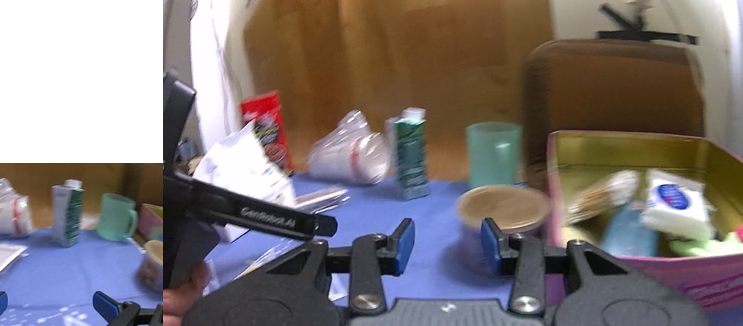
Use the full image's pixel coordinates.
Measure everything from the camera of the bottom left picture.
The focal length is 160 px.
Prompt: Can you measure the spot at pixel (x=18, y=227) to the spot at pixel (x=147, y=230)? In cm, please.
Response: 31.6 centimetres

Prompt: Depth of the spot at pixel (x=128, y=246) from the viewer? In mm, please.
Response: 360 millimetres

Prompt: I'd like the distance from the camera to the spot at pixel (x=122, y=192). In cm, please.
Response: 44.1 centimetres

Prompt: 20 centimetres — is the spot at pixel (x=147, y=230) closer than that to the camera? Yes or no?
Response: No

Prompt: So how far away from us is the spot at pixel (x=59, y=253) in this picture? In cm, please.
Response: 30.1 centimetres

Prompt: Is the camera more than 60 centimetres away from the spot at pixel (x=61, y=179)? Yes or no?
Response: No

